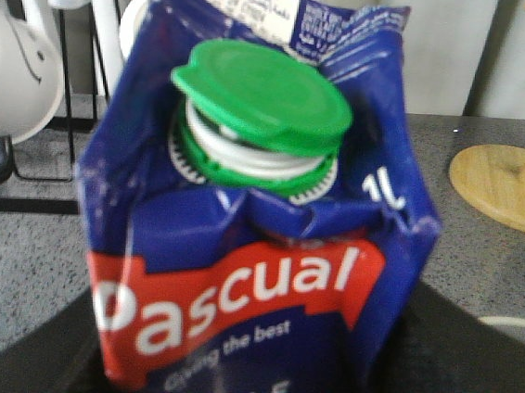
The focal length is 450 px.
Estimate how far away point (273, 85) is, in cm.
7.2
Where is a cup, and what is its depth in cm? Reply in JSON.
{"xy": [13, 64], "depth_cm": 25.1}
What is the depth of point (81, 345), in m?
0.07
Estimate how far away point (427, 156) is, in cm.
47.0
